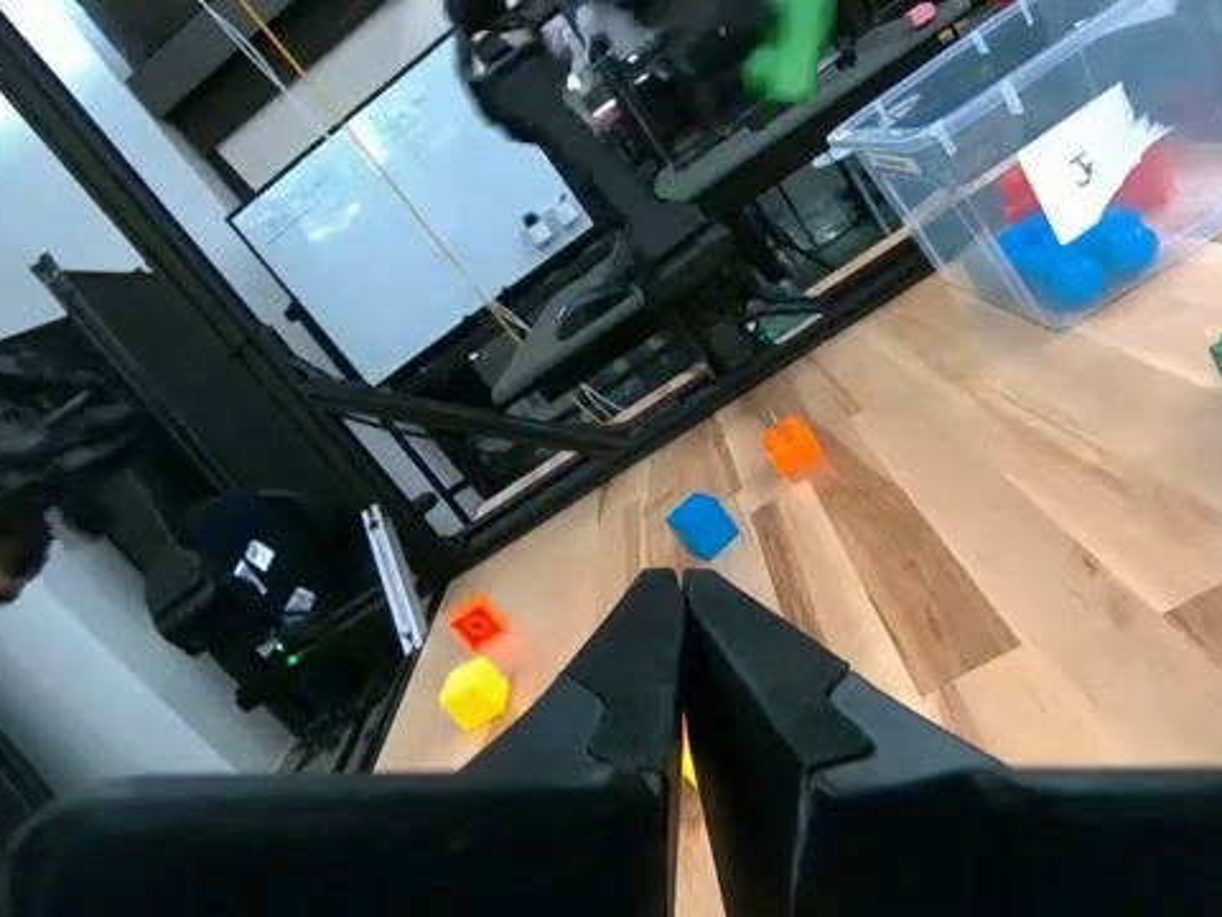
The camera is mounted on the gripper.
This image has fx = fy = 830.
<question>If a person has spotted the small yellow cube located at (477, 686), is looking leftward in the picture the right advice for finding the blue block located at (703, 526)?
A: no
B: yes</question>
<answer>A: no</answer>
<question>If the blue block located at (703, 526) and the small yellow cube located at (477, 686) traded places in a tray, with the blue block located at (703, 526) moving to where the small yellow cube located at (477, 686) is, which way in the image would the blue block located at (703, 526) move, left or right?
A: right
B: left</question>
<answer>B: left</answer>
